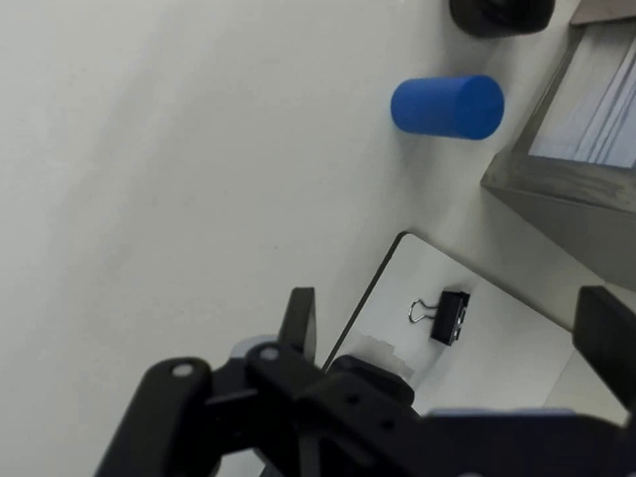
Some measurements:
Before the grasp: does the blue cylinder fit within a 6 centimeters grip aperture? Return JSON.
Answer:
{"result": true}
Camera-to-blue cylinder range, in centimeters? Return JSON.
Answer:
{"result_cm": 23}
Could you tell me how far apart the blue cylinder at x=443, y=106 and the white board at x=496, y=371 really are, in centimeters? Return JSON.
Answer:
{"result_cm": 23}
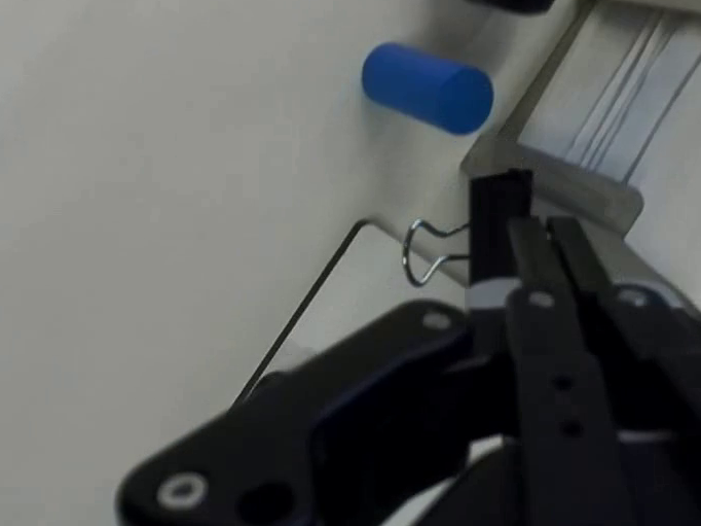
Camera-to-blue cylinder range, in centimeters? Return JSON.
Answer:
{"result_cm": 30}
